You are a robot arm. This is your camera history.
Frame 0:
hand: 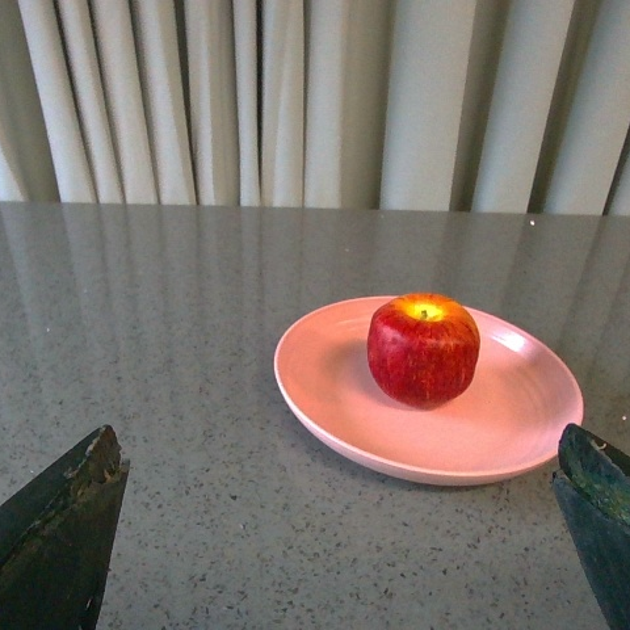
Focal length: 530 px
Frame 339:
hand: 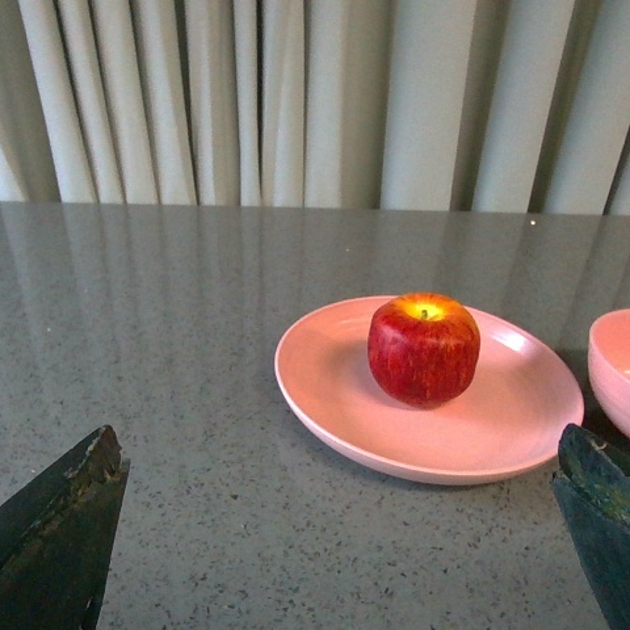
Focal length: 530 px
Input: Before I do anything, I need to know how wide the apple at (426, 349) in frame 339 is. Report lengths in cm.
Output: 6.8cm
